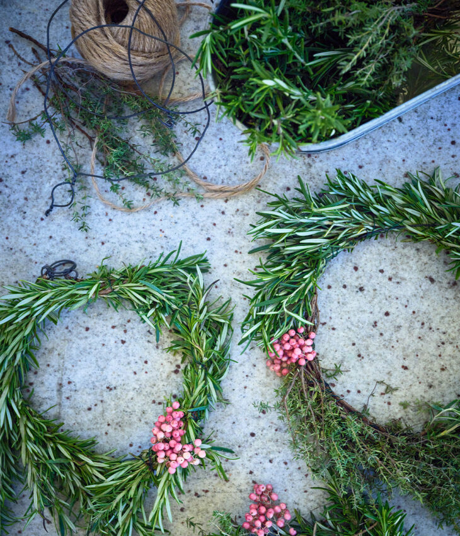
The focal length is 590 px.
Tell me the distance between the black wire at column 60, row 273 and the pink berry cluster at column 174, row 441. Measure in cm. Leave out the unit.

15.3

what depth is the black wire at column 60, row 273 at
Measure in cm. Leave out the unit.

45.4

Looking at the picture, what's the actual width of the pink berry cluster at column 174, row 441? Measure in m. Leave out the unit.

0.035

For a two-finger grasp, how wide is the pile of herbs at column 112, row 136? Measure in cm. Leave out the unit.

8.8

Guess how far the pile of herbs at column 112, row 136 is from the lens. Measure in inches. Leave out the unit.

17.9

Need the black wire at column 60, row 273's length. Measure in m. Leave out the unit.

0.027

